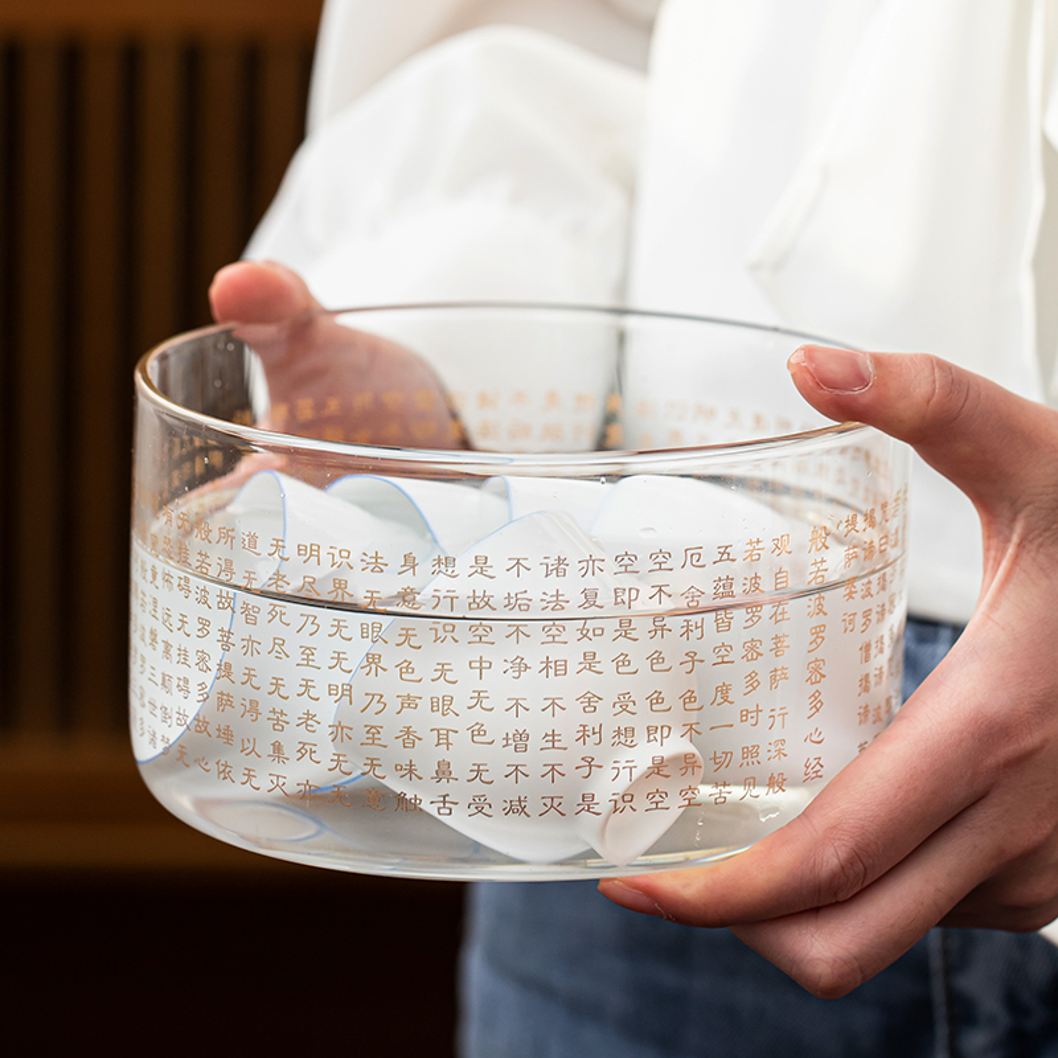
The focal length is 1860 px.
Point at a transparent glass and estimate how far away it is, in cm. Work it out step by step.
Location: (501, 590)
Edges: (136, 579), (903, 595)
Apparent size = √((903 - 136)² + (595 - 579)²) = 767 px
Real size ≈ 17.0 cm
Depth = focal length · real size / apparent size = 1860 · 17.0 / 767 = 41.2 cm
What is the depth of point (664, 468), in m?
0.395
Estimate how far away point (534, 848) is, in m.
0.410
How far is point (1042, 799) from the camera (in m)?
0.467
